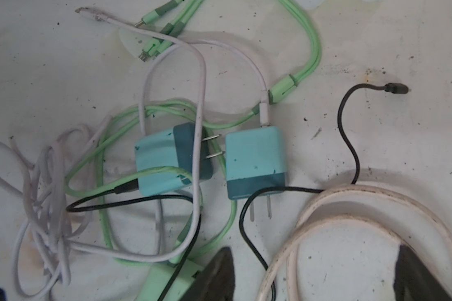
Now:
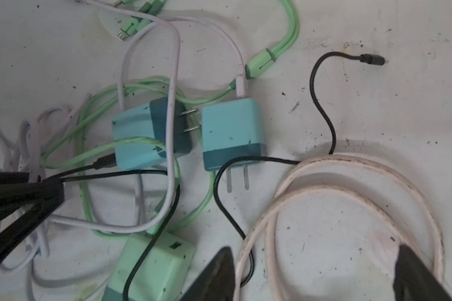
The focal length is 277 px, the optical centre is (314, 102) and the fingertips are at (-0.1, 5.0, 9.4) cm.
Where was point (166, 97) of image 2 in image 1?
[191, 125]
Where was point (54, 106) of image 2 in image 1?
[73, 126]
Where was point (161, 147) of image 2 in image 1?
[185, 175]
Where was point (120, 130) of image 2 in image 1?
[143, 156]
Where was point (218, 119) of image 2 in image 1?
[242, 147]
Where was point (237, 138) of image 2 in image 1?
[262, 167]
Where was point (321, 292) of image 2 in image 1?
out of view
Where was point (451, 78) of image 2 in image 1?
out of view
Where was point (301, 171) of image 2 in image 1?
[324, 201]
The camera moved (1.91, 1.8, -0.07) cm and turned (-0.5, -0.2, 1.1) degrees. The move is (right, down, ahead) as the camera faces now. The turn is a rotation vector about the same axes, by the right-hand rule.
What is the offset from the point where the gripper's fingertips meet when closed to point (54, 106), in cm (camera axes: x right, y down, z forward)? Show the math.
Same point in image 1: (73, 126)
Lens distortion: small
With the camera's turn undone = (73, 126) rotated by (0.5, 0.2, -1.1) degrees = (75, 128)
Parallax in y = 128 − 106 = 22 px
Pixels from centre = 128 − 102 = 26 px
Depth = (focal length × move down − pixels from centre × move ahead) ÷ parallax = (277 × 1.8 − 26 × (-0.07)) ÷ 22 = (498.6 − (-1.82)) ÷ 22 = 500.42 ÷ 22 = 22.7 cm
Right of the camera ≈ -21.3 cm
Down from the camera ≈ 0.1 cm
Offset = (right, down, depth) − fingertips = (-21.3, 0.1, 22.7) − (-0.1, 5.0, 9.4) = (-21.2, -4.9, 13.3) cm
Between the fingers? no
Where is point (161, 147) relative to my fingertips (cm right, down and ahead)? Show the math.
Same point in image 1: (185, 175)
Lens distortion: small
With the camera's turn undone = (185, 175) rotated by (0.5, 0.2, -1.1) degrees = (188, 175)
Parallax in y = 175 − 147 = 28 px
Pixels from centre = 175 − 102 = 73 px
Depth = (focal length × move down − pixels from centre × move ahead) ÷ parallax = (277 × 1.8 − 73 × (-0.07)) ÷ 28 = (498.6 − (-5.11)) ÷ 28 = 503.71 ÷ 28 = 18.0 cm
Right of the camera ≈ -9.9 cm
Down from the camera ≈ 2.7 cm
Offset = (right, down, depth) − fingertips = (-9.9, 2.7, 18.0) − (-0.1, 5.0, 9.4) = (-9.8, -2.3, 8.6) cm
Between the fingers? no
